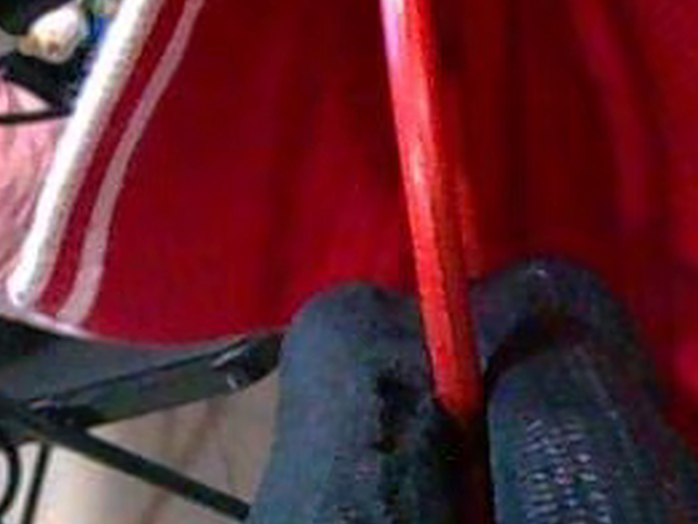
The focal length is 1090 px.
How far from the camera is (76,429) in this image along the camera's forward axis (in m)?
0.887

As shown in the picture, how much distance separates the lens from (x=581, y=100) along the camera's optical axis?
0.413 ft

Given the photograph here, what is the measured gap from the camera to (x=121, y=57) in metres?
0.115

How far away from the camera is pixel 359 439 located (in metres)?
0.069

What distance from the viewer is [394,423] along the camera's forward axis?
0.071m

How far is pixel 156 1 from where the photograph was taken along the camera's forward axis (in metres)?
0.111

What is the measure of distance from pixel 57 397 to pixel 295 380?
0.840m

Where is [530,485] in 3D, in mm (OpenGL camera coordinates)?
(11, -13, -65)

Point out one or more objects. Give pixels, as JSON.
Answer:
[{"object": "thin red hanger", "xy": [415, 33]}]

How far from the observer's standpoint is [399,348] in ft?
0.255

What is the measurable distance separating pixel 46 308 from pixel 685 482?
3.51 inches

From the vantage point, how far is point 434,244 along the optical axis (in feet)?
0.251

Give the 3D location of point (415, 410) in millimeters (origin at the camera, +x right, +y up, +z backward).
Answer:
(5, -10, -73)

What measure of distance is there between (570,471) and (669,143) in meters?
0.063
